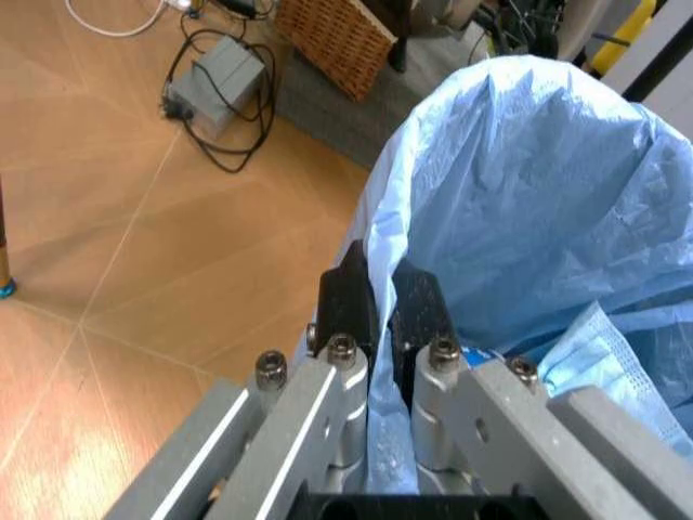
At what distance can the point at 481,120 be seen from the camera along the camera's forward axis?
0.475 ft

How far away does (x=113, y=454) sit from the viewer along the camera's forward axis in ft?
1.795

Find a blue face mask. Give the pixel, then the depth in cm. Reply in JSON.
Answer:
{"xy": [605, 358], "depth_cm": 18.4}

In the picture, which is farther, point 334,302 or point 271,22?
point 271,22

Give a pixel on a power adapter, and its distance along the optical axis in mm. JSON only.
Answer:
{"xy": [222, 76], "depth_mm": 909}

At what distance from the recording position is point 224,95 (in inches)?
34.76

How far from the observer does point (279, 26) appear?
924mm

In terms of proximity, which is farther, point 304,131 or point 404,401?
point 304,131

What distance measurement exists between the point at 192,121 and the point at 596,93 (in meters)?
0.883

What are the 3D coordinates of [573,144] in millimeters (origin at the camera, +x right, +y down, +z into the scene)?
(107, -41, 162)

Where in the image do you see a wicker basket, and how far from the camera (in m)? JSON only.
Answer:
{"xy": [330, 44], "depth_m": 0.925}

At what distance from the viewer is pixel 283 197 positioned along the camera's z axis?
898 millimetres

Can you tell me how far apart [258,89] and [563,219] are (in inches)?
38.43

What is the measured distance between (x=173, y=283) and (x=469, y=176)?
670mm

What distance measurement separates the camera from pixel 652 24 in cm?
158.1

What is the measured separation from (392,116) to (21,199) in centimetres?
88.4

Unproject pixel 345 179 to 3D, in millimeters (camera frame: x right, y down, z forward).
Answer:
(6, -180, 1021)

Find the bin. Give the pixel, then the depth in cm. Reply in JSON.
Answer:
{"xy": [541, 195], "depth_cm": 17.5}

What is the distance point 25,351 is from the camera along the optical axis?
0.556 meters

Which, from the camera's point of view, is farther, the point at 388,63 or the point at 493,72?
the point at 388,63

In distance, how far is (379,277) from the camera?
95 mm
